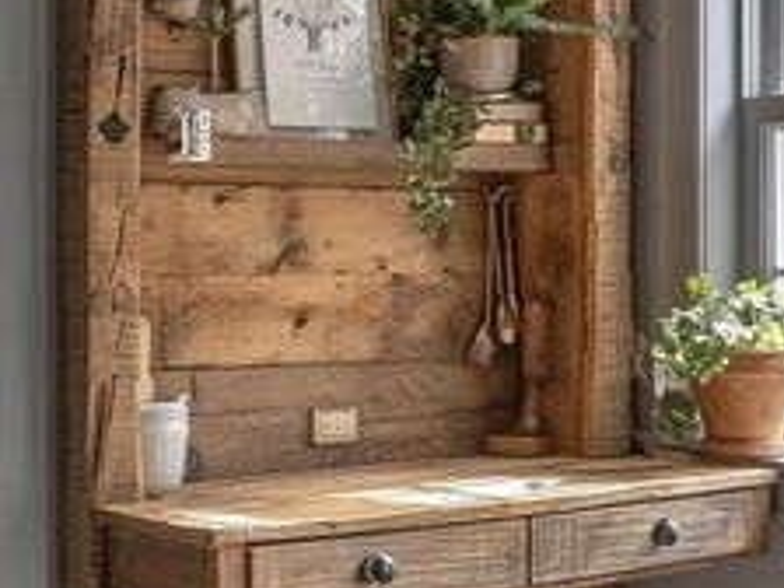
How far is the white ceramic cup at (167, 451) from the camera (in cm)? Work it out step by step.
Edge pixels: (164, 400), (164, 494)
Physical span ≈ 15.4 cm
Apparent span = 494 − 400 = 94 px
Focal length ≈ 1850 px
Distance = focal length × physical span ÷ apparent span = 1850 × 15.4 ÷ 94 = 303.1 cm
